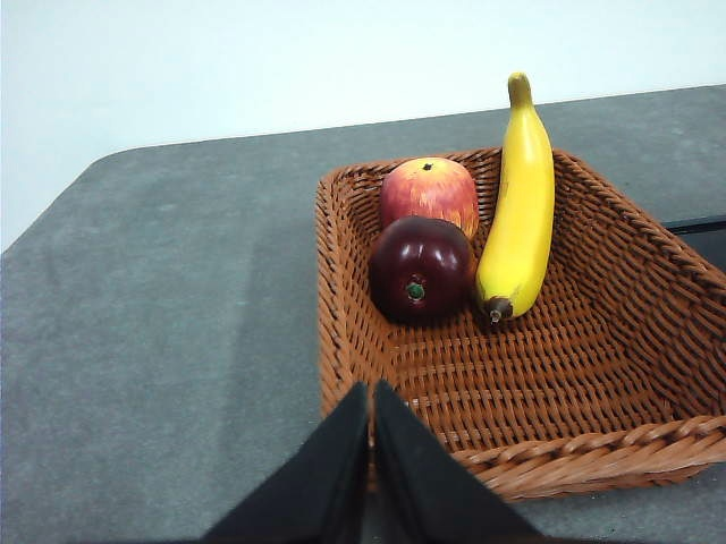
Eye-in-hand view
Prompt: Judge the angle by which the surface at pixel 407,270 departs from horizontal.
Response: approximately 68°

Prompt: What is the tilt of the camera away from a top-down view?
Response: approximately 57°

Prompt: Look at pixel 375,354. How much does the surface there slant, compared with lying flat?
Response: approximately 67°

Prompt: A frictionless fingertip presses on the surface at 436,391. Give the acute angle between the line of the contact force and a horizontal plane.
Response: approximately 89°

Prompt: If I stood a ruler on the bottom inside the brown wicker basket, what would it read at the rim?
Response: approximately 5.5 centimeters

